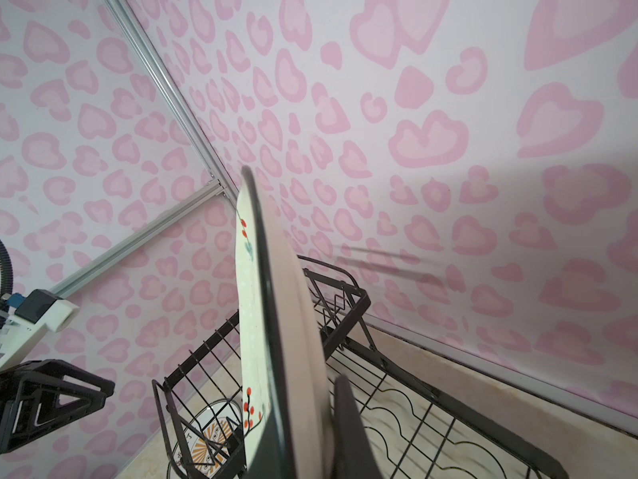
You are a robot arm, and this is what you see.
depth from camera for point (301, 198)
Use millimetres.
About 598 mm from the camera.
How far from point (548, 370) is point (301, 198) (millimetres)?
Straight line: 503 mm.
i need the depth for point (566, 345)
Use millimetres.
I'd say 367 mm.
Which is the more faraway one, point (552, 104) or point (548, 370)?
The more distant is point (548, 370).
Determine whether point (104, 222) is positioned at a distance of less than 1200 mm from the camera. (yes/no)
yes
